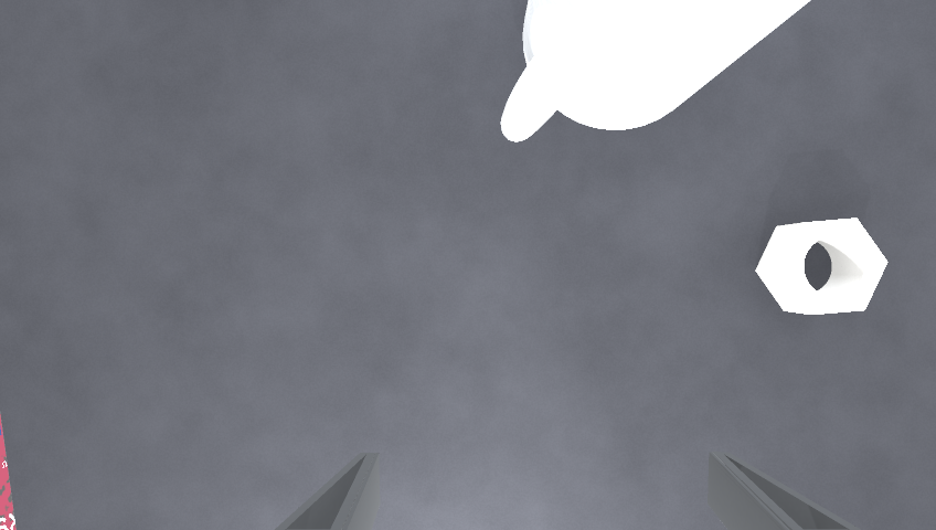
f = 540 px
| the nut position wrt fingertips | Right 14.7 centimeters / up 2.7 centimeters / forward 13.6 centimeters. |
| end effector to the spot at pixel (408, 423) axial | 13.9 centimeters. |
| the spot at pixel (408, 423) left/right of gripper | Left. |
